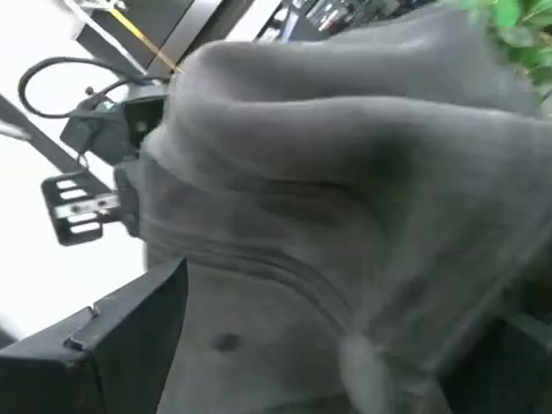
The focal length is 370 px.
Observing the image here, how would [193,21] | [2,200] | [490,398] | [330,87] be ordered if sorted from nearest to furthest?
1. [490,398]
2. [330,87]
3. [2,200]
4. [193,21]

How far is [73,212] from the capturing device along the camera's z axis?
0.959 feet

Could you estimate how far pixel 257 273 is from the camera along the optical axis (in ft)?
0.360

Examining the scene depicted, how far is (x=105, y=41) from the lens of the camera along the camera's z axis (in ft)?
11.761

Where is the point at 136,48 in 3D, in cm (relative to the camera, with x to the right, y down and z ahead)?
(-137.4, -155.5, 359.5)

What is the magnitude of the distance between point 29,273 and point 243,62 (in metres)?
3.281

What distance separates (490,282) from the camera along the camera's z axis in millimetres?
79

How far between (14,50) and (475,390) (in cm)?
361.3

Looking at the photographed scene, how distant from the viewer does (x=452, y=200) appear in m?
0.081

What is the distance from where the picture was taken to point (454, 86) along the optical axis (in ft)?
0.350

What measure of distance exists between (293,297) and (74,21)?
4252 millimetres

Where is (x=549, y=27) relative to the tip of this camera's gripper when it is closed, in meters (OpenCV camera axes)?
(0.322, -0.236, 0.344)

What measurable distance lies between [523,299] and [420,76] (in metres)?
0.063

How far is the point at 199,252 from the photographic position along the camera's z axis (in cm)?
11.4

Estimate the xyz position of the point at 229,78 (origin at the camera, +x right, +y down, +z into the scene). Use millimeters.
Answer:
(-13, -37, 106)

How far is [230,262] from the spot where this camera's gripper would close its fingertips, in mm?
21

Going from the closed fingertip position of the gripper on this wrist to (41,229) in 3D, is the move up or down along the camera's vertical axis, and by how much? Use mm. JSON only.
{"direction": "down", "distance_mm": 156}

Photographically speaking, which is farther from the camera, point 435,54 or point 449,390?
point 435,54

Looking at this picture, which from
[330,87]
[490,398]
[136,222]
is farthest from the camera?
[136,222]

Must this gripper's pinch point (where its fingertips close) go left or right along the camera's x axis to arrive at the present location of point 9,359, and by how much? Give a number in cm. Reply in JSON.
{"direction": "left", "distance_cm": 3.7}

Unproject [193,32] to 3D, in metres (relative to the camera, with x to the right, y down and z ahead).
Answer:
(-0.825, -1.747, 3.686)

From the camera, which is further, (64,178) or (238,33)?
(238,33)

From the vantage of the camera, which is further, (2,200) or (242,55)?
(2,200)

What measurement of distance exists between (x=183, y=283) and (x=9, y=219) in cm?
334.7

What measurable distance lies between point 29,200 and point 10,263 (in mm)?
497

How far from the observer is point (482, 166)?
0.256 feet

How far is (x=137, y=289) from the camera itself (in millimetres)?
81
